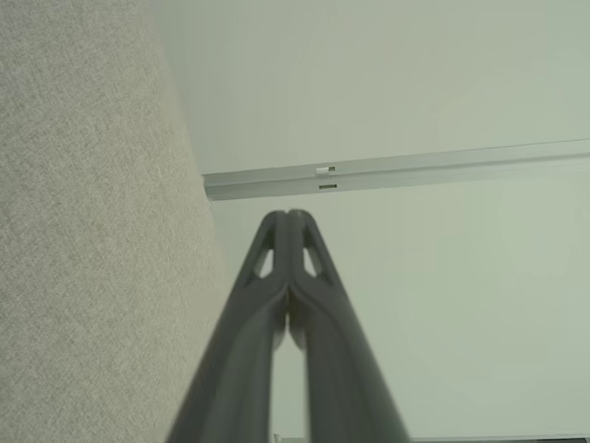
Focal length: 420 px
- From this vantage point, how far off is the surface at (557, 196), in cm?
- 78.8 centimeters
- how far the surface at (513, 380) from the surface at (400, 80)
In cm, please.
- 86.7 centimeters
- How far is the surface at (400, 80) from me, looking through this camera, in cm?
- 67.2 centimeters
- What's the camera depth reading for the surface at (464, 314), in cm?
- 98.4 centimeters
- How far does the camera sit from the surface at (135, 51), in cm?
- 29.1 centimeters
